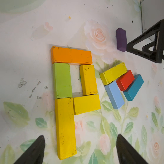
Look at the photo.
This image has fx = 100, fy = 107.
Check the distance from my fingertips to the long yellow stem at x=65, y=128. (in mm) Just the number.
78
